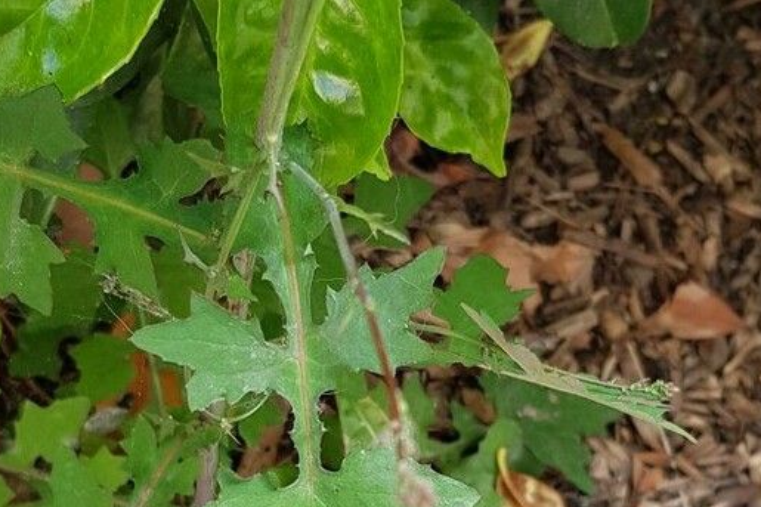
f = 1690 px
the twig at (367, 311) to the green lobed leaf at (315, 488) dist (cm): 8.6
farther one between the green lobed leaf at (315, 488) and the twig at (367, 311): green lobed leaf
